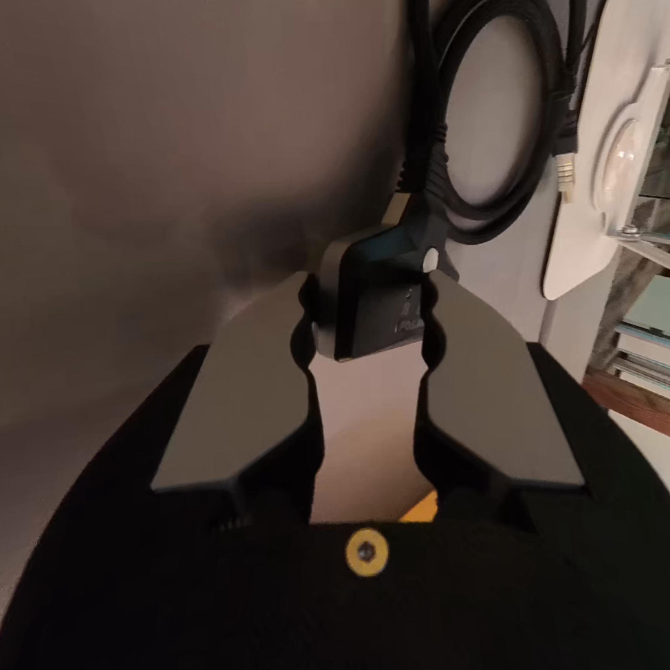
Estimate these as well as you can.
Question: Which of the switch near <377, 300> and the spot at <392, 597> is at the greater distance from the camera?
Answer: switch near <377, 300>

Question: Does the camera see the spot at <667, 287> from a shorter distance than the spot at <647, 177>?
Answer: no

Question: Between the spot at <551, 67> and the spot at <256, 500>, which is at greater depth?
Answer: spot at <551, 67>

Question: How far does the camera sit from the spot at <616, 352>? Answer in inches. Number only.
Answer: 150.8

Question: How far does the spot at <3, 235> lie from the point of view of this shot? Answer in inches. Number only.
Answer: 3.7

Question: Calculate the distance from the spot at <551, 67> to the switch near <377, 300>. Answer in inches. Number only.
Answer: 6.8

